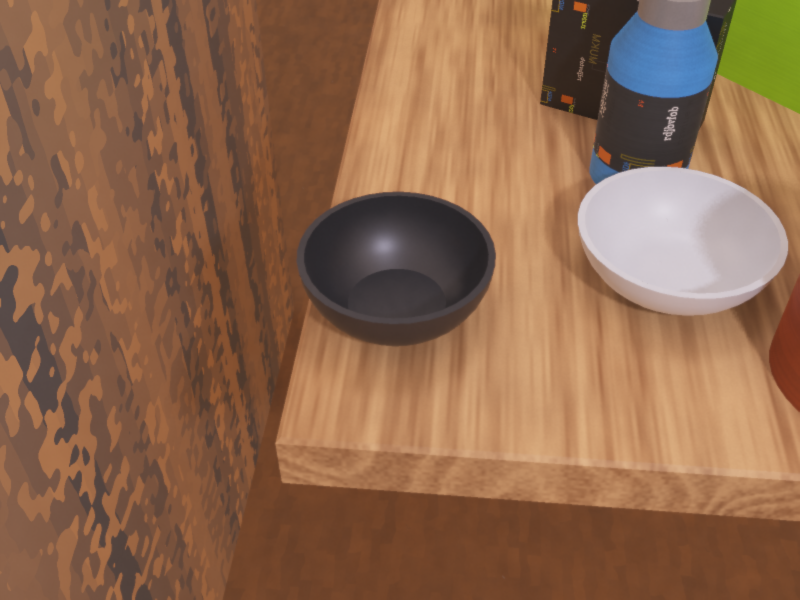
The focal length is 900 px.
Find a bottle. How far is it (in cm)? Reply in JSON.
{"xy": [654, 89], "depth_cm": 40.4}
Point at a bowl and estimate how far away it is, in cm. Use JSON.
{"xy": [680, 239], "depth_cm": 42.0}
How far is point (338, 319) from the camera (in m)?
0.35
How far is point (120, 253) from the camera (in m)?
0.64
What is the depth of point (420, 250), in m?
0.41
